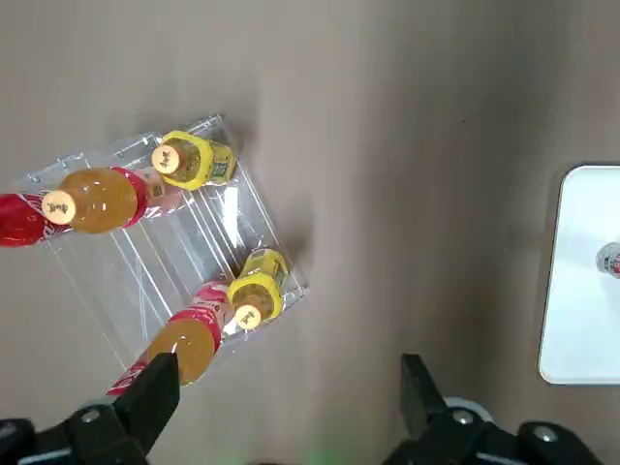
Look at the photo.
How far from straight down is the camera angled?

9 deg

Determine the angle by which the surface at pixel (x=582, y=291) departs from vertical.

89 deg

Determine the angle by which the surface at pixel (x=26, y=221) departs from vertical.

16 deg

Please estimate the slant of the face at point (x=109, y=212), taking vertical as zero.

22 deg

